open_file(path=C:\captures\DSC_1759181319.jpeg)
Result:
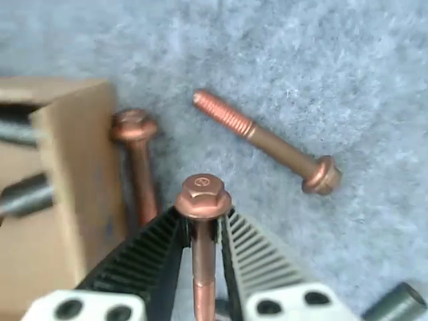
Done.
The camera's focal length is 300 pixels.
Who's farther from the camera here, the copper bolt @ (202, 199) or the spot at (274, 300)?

The copper bolt @ (202, 199).

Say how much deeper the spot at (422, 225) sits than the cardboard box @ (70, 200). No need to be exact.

~6 centimetres.

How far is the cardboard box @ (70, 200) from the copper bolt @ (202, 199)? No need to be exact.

~4 centimetres.

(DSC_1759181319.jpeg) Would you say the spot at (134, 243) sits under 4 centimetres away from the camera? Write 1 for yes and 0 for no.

0

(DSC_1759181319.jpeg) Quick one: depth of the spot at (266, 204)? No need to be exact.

~16 centimetres.

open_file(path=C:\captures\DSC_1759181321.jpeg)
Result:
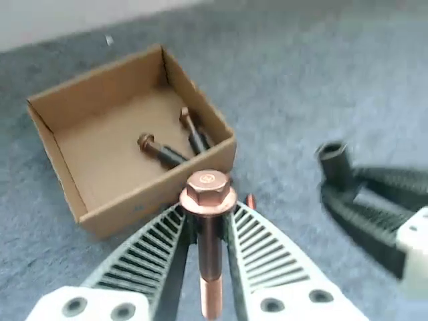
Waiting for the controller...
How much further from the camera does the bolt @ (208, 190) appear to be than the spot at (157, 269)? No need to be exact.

~2 centimetres.

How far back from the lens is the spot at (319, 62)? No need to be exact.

~39 centimetres.

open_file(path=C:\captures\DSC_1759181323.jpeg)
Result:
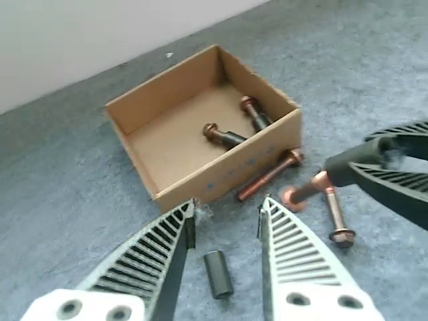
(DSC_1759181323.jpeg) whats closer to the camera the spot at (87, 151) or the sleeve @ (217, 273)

The sleeve @ (217, 273).

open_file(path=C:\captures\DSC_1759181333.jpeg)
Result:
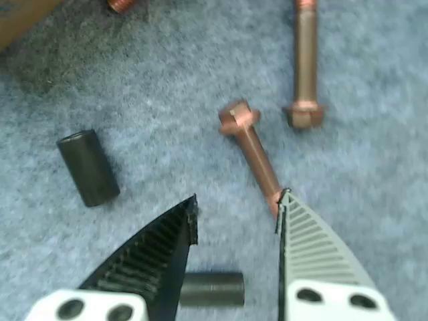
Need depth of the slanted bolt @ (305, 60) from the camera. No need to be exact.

~13 centimetres.

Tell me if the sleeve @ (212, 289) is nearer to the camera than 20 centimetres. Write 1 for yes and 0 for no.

1

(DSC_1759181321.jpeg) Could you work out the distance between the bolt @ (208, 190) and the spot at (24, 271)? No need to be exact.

~24 centimetres.

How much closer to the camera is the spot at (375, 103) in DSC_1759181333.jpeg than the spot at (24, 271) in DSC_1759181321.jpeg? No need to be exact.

12 centimetres.

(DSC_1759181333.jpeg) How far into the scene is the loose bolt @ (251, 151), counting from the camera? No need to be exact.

~14 centimetres.

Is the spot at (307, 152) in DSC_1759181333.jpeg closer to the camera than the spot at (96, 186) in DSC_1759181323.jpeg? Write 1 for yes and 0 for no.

1

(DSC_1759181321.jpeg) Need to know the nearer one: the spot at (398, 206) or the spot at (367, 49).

The spot at (398, 206).

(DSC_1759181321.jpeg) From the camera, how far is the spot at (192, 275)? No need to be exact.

~27 centimetres.

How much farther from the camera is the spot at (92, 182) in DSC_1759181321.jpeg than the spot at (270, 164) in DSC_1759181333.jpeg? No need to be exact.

16 centimetres.

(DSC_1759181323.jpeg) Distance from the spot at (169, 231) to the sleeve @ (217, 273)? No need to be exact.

~14 centimetres.

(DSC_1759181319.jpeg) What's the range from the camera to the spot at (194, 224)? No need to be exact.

~11 centimetres.

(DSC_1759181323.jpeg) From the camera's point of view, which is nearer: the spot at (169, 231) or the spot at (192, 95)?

The spot at (169, 231).

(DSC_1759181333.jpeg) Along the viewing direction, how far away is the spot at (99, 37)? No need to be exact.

~14 centimetres.

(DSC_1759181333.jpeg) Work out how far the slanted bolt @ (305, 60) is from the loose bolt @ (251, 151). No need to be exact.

~5 centimetres.

